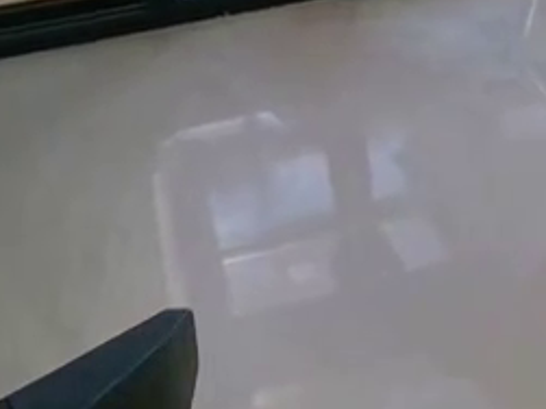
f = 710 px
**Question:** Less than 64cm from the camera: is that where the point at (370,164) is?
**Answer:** Yes.

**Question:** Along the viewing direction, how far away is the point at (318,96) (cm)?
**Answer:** About 55.6cm.

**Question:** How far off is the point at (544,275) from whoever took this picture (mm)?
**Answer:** About 389mm.

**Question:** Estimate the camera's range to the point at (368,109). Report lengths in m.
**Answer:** About 0.535m.

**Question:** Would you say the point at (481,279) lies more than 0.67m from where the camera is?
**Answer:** No.

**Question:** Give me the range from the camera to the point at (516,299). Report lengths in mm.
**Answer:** About 379mm.

